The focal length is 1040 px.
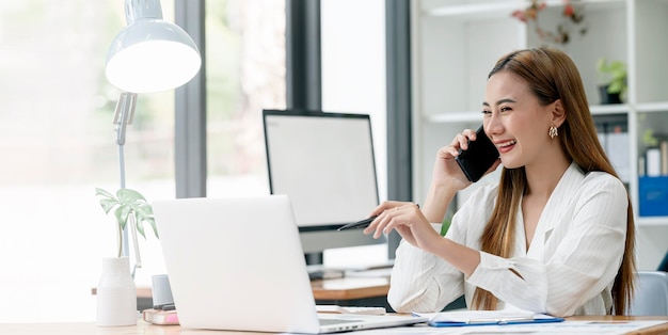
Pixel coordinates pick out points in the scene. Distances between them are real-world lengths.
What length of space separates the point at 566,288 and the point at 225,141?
6.05 ft

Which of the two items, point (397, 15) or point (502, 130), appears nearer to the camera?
point (502, 130)

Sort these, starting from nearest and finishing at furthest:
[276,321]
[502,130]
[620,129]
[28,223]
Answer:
[276,321]
[502,130]
[28,223]
[620,129]

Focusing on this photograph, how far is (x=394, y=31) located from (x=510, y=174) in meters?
2.26

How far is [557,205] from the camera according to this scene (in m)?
2.37

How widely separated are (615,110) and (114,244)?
7.23 feet

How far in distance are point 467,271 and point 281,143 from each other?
1.32 meters

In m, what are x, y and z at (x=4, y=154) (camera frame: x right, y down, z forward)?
(-0.92, -0.04, 2.90)

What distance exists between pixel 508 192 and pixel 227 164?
146 centimetres

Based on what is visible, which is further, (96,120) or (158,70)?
(96,120)

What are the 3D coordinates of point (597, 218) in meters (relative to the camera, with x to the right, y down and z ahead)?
(0.56, 0.11, 2.22)

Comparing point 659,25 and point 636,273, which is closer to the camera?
point 636,273

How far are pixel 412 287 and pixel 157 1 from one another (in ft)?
2.94

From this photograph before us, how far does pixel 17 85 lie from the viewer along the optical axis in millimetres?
2916

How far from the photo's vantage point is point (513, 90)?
7.80 feet

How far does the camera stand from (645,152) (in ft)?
14.2

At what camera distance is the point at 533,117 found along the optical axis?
237 cm

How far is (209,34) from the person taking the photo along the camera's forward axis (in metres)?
3.65

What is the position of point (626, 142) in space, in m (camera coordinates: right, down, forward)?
(1.22, -0.10, 4.33)

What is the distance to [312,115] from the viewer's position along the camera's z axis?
136 inches

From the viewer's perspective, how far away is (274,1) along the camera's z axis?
4.05 m

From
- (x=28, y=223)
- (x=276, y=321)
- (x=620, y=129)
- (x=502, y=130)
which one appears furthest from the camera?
(x=620, y=129)

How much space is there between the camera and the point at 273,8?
13.2 ft
